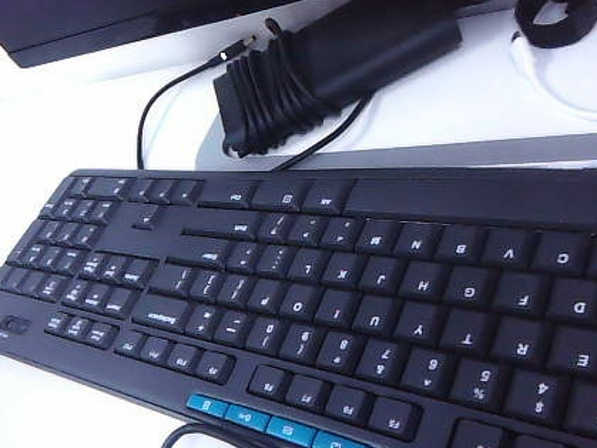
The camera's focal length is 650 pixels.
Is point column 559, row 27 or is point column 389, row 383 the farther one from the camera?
point column 559, row 27

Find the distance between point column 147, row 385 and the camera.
~30.1 cm

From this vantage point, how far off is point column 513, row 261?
~25.2 cm

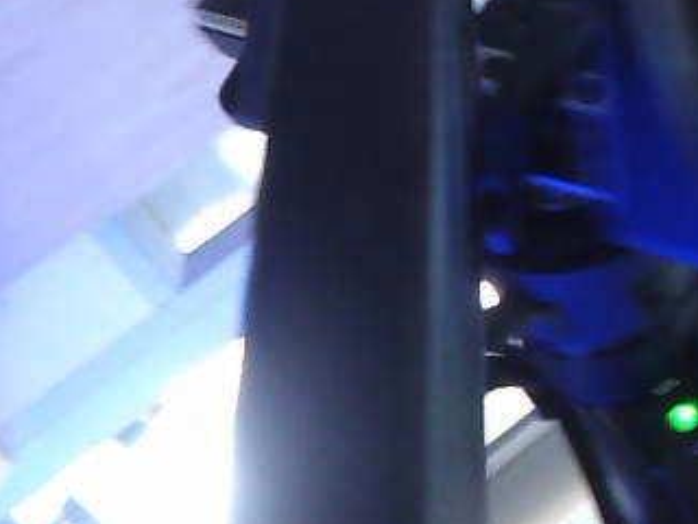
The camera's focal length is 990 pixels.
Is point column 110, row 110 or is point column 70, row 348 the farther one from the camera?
point column 70, row 348

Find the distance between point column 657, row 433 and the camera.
~28.1 cm

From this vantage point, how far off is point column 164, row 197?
~65.7 cm

